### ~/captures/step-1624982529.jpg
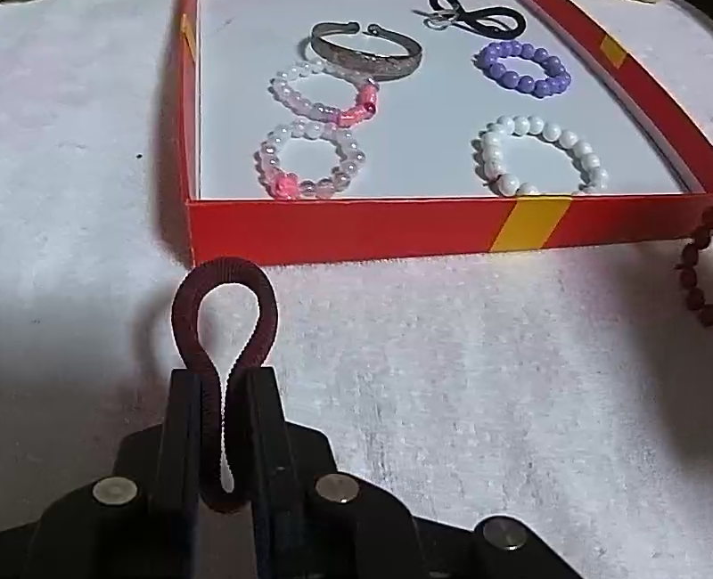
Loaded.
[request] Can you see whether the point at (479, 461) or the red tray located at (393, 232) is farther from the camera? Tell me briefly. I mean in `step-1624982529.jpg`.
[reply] the red tray located at (393, 232)
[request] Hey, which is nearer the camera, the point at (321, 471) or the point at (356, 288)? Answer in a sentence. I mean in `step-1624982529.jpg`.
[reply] The point at (321, 471) is closer.
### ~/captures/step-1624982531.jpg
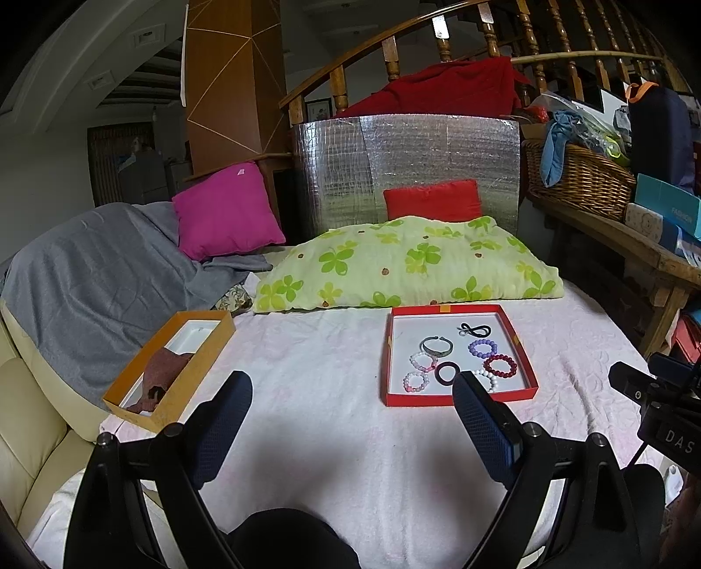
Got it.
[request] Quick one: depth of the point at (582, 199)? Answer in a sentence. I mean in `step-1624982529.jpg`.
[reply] I'd say 196mm.
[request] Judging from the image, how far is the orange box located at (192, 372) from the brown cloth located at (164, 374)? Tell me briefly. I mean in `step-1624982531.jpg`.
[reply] Roughly 65mm.
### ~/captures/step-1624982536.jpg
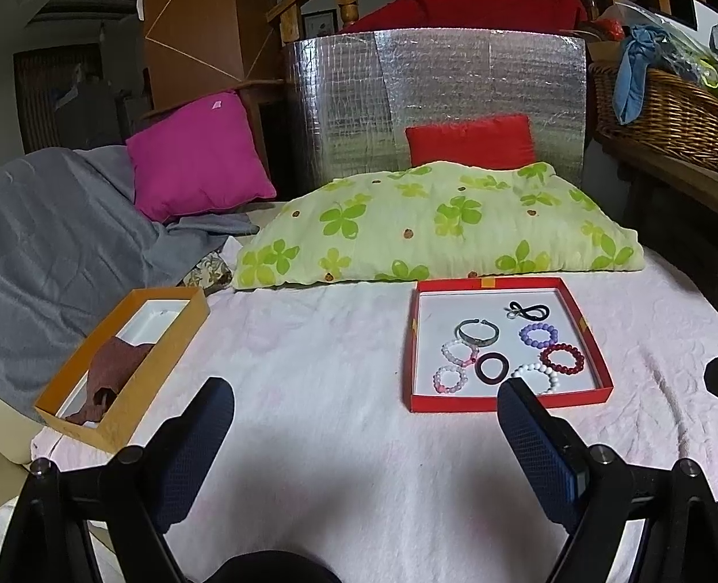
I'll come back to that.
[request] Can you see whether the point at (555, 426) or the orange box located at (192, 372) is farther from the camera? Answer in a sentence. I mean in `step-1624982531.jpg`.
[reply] That's the orange box located at (192, 372).
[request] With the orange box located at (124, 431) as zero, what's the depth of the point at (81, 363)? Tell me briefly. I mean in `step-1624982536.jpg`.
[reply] By about 97mm.
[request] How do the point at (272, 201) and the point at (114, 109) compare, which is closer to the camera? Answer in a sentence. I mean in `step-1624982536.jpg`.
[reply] The point at (272, 201) is the nearer one.
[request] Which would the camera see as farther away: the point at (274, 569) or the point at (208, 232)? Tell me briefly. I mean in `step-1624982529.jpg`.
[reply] the point at (208, 232)
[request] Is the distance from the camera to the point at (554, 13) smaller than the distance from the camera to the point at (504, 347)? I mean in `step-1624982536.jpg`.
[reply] no
